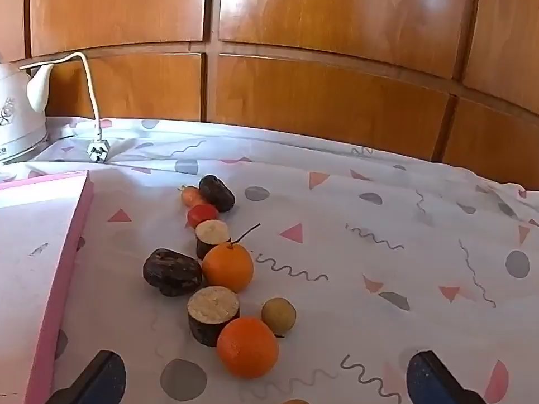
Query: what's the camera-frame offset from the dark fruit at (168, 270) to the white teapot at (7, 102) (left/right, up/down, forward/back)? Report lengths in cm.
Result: left 32.8, then up 24.6, then forward 13.9
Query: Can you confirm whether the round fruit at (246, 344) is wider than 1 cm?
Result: yep
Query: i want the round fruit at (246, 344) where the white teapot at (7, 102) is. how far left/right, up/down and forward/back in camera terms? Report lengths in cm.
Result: left 38.8, then up 28.6, then forward 18.8
